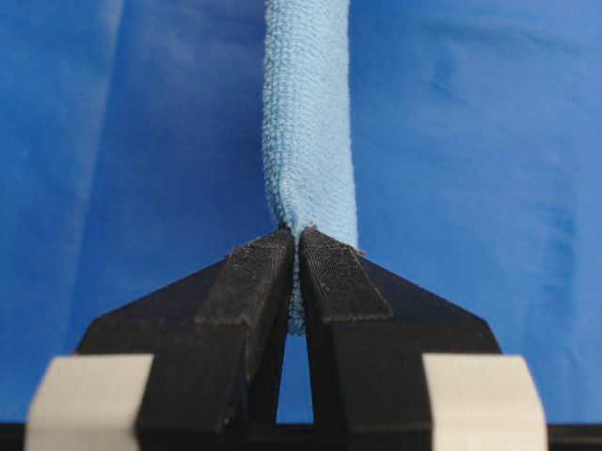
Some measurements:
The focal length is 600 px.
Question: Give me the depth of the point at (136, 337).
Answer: Roughly 3.5 in.

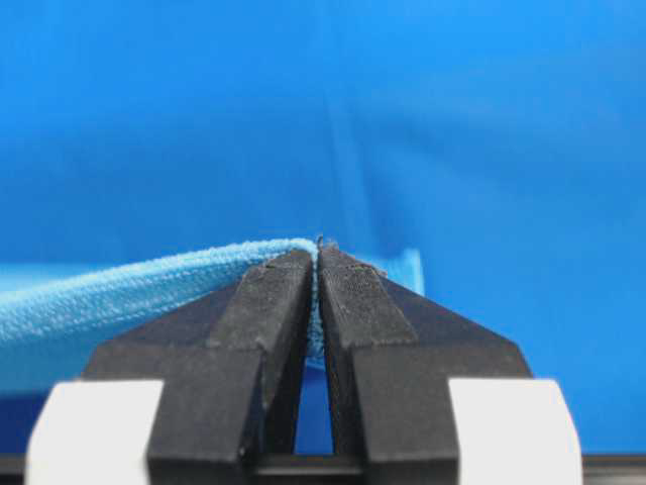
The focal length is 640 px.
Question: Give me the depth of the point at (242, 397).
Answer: Roughly 3.0 in.

